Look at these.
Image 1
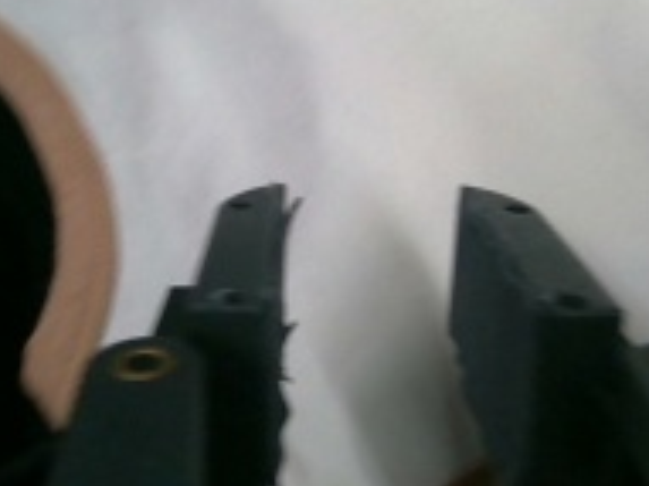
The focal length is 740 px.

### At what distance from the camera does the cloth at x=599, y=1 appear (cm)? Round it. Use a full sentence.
The estimated depth of the cloth at x=599, y=1 from the camera is 15 cm.

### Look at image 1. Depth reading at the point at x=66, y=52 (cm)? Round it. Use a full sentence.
The image puts the point at x=66, y=52 at a depth of 18 cm.

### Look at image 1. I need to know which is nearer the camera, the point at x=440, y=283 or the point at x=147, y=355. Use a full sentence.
Measured from the camera, the closer of the point at x=440, y=283 and the point at x=147, y=355 is the point at x=147, y=355.

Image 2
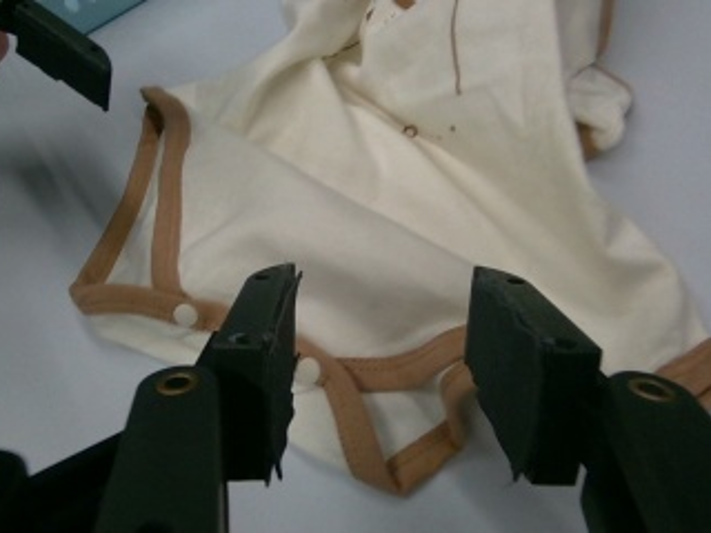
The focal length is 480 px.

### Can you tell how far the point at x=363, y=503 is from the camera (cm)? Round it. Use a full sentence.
In this image, the depth of the point at x=363, y=503 is roughly 15 cm.

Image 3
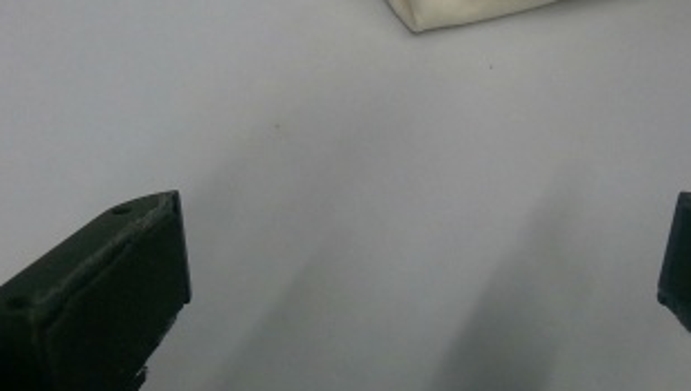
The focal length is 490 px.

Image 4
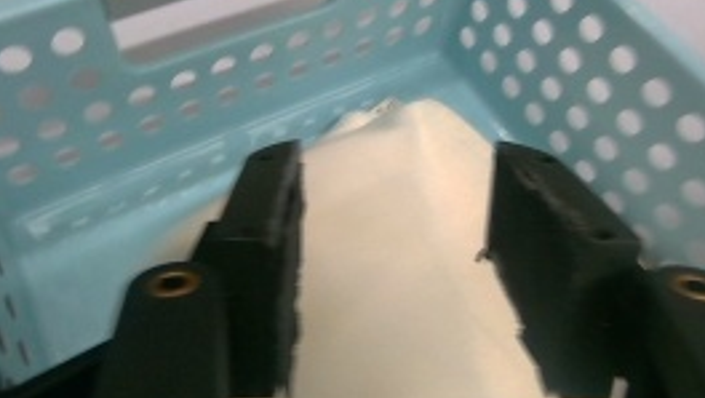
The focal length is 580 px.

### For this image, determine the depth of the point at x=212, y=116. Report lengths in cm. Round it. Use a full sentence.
Seen from the camera, the point at x=212, y=116 lies at a depth of 22 cm.

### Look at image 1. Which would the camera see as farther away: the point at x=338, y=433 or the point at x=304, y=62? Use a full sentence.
Between the point at x=304, y=62 and the point at x=338, y=433, the one that lies farther from the camera is the point at x=304, y=62.

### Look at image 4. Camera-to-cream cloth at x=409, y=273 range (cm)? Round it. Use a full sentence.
The depth at the cream cloth at x=409, y=273 is 20 cm.

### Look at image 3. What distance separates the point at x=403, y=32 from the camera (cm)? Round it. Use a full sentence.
Along the camera's viewing axis, the point at x=403, y=32 is 17 cm out.

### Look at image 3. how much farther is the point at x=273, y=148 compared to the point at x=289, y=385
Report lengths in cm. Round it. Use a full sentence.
Seen from the camera, the point at x=273, y=148 lies further off than the point at x=289, y=385 by about 3 cm.

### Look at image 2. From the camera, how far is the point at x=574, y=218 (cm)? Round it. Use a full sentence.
Relative to the camera, the point at x=574, y=218 sits at a depth of 17 cm.

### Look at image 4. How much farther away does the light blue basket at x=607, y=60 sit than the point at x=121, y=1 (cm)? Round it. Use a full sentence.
From the viewpoint, the light blue basket at x=607, y=60 is farther than the point at x=121, y=1 by approximately 3 cm.

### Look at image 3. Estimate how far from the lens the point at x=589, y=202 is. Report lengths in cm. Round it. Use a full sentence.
The image puts the point at x=589, y=202 at a depth of 14 cm.

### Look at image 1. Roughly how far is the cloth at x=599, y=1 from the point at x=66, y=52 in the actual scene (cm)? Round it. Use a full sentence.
Between the cloth at x=599, y=1 and the point at x=66, y=52, the distance is 12 cm.

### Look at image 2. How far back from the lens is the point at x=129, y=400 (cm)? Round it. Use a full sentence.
The point at x=129, y=400 appears at a camera distance of 18 cm.

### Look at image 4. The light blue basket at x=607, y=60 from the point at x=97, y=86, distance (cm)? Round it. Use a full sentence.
In the real scene, the light blue basket at x=607, y=60 and the point at x=97, y=86 are separated by 17 cm, point to point.

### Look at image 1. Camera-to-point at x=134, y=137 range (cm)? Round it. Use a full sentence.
In camera coordinates, the point at x=134, y=137 has a depth of 16 cm.

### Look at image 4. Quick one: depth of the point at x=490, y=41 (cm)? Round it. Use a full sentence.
The camera sees the point at x=490, y=41 at a depth of 24 cm.

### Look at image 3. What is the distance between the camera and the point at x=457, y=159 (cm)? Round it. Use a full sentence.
From where the picture was taken, the point at x=457, y=159 is about 15 cm away.

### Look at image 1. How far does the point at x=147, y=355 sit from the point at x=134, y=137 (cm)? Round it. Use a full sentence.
The distance from the point at x=134, y=137 to the point at x=147, y=355 is 10 cm.

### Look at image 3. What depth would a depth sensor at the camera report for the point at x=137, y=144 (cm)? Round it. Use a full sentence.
Relative to the camera, the point at x=137, y=144 sits at a depth of 15 cm.

